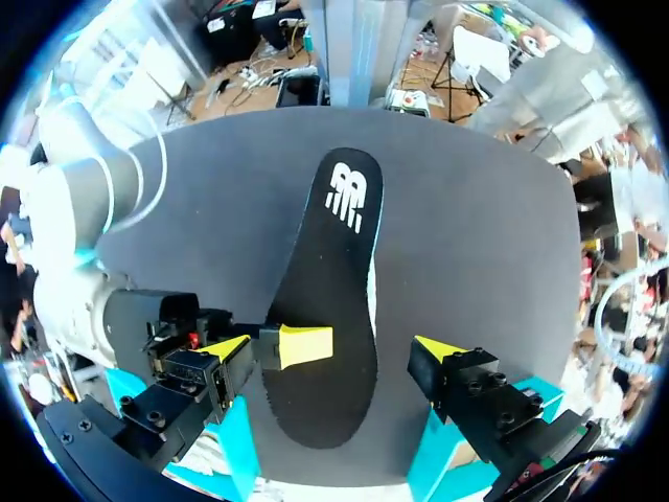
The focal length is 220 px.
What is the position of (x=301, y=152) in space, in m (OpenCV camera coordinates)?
(-0.063, -0.209, 0.409)

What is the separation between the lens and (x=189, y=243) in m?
0.41

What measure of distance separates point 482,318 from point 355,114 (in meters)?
0.52

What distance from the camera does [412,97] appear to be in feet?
2.63

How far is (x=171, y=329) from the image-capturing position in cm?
10.6

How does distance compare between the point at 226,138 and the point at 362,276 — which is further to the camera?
the point at 226,138

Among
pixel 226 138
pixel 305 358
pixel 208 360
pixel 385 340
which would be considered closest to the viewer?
pixel 208 360

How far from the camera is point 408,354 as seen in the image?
0.38m

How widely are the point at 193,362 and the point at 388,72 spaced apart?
0.88 meters

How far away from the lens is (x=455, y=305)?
382mm

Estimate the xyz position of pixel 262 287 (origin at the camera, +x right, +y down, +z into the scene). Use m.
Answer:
(-0.130, 0.058, 0.396)

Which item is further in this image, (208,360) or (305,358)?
(305,358)

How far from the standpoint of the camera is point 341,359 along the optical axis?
0.485 ft

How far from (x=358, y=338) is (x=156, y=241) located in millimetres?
523

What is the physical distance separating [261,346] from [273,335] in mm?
12

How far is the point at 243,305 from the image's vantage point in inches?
15.55

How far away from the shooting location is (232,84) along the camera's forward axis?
1246mm
